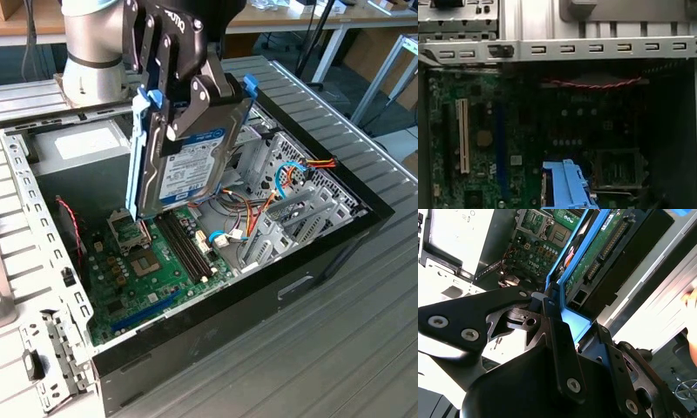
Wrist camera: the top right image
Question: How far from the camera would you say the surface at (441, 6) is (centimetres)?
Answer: 30.6 cm.

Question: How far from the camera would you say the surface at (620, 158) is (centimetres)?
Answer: 42.7 cm.

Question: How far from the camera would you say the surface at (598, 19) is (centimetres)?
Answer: 44.4 cm.

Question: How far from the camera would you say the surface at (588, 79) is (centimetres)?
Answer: 28.4 cm.

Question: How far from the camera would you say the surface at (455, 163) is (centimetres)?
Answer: 41.3 cm.

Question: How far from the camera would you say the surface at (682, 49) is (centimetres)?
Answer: 28.0 cm.

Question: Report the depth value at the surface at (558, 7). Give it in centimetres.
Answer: It's roughly 44.5 cm from the lens.

